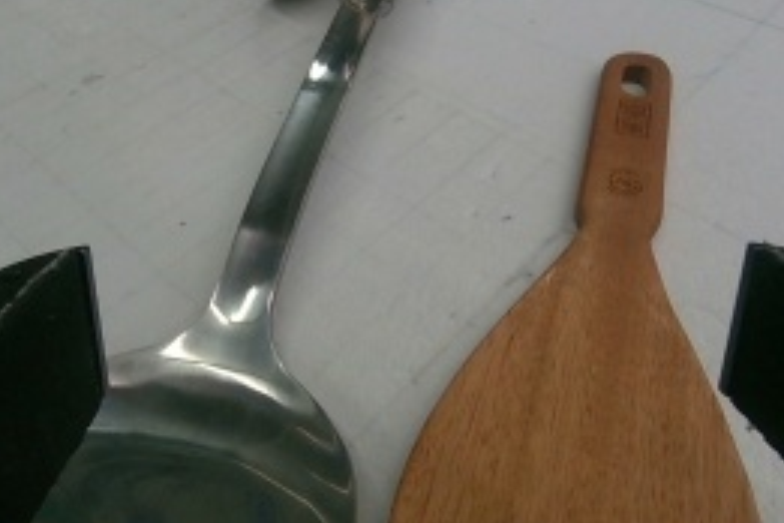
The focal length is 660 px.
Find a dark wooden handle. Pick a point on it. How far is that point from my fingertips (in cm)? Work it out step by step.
Where the fingertips would meet: pixel (395, 279), depth ≈ 11.2 cm
Dark wooden handle: pixel (623, 178), depth ≈ 20.2 cm
Forward = object depth − fingertip depth = 20.2 − 11.2 = 9.0 cm
Right of the fingertips ≈ 7.8 cm
Down from the fingertips ≈ -2.6 cm
Total distance = √(forward² + right² + down²) = √(9.0² + 7.8² + (-2.6)²) = 12.2 cm
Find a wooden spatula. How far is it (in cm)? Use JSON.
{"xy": [575, 500], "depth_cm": 13.9}
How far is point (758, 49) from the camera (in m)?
0.26
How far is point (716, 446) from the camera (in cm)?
14.6
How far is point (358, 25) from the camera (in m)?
0.24
